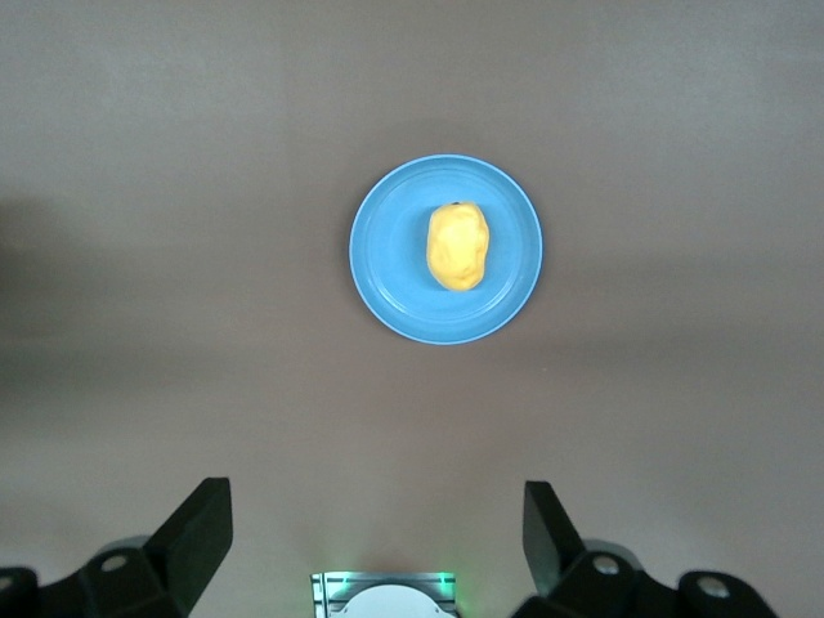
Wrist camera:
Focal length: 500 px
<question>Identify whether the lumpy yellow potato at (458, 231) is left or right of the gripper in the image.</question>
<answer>Right, as far as I can tell.</answer>
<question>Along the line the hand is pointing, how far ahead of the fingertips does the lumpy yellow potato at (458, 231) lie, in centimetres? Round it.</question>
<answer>Still 32 centimetres.</answer>
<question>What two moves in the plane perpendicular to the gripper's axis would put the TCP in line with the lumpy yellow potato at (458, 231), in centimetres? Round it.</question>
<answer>Move 6 centimetres to the right and 10 centimetres up.</answer>
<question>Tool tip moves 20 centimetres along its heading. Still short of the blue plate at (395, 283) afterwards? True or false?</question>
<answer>true</answer>
